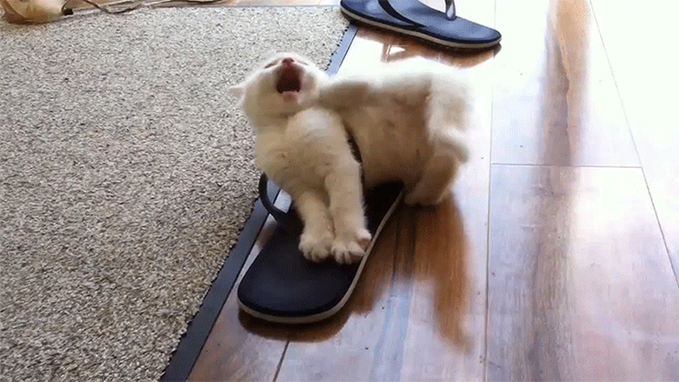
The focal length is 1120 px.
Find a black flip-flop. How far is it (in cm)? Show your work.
Pixel: (302, 277)
Edge pixels: (248, 313), (401, 190)
Span in pixels = sqrt((401 - 248)^2 + (313 - 190)^2) = 196 px
Physical span: about 17.0 cm
Depth = focal length * physical span / span in pixels = 1120 * 17.0 / 196 = 97.1 cm
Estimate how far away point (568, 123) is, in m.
1.19
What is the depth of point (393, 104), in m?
1.03
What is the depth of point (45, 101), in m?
1.33
